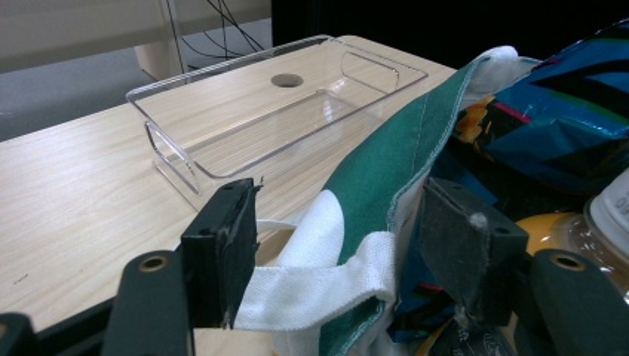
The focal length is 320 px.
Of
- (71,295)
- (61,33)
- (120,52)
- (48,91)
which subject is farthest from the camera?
(120,52)

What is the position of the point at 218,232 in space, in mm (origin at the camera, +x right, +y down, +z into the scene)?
(-21, 12, 69)

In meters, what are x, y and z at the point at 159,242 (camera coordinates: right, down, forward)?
(-0.123, 0.051, 0.255)

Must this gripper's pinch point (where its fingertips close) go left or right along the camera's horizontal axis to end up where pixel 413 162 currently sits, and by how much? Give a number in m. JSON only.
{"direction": "right", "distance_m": 0.035}

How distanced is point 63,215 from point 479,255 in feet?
1.052

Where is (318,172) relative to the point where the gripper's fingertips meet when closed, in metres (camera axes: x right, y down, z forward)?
(-0.006, -0.013, 0.215)

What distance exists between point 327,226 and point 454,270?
82mm

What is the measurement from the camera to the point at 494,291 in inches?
2.74

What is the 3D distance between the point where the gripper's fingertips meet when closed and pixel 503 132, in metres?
0.085

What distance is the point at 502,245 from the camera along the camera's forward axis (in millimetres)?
67

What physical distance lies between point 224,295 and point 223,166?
0.272 m

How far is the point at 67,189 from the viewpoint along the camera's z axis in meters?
0.295

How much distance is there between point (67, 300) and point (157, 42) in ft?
5.532

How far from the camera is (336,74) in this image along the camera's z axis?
20.07 inches

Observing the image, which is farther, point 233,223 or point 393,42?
point 393,42

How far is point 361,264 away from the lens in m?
0.092

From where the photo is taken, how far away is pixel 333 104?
0.439 m

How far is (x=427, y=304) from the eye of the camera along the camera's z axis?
17.4 cm

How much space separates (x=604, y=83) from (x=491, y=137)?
4.2 cm

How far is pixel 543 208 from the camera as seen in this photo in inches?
5.53

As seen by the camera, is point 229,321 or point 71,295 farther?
point 71,295

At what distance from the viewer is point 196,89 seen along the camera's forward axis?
45.0 centimetres

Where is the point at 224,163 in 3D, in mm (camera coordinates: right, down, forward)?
(-93, -15, 333)

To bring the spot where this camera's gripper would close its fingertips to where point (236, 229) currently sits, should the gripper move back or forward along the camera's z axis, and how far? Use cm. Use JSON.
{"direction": "back", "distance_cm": 3.6}

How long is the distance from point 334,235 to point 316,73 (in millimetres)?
405

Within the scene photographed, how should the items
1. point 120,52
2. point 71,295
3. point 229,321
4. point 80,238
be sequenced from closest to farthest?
point 229,321 < point 71,295 < point 80,238 < point 120,52

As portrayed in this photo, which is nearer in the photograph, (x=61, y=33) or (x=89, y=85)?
(x=61, y=33)
